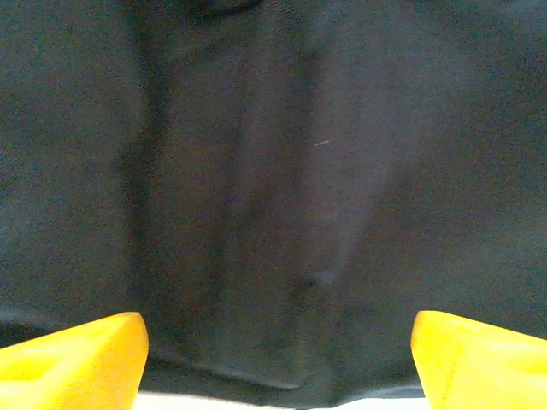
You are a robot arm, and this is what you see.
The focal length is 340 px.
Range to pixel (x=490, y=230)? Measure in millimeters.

180 millimeters.

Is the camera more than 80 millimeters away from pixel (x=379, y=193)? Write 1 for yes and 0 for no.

1

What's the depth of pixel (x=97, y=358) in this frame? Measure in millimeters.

70 millimeters.

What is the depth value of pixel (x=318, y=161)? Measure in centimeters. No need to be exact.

18 centimeters.

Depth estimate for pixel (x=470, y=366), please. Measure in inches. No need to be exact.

3 inches.

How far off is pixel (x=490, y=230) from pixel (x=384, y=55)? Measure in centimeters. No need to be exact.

11 centimeters.

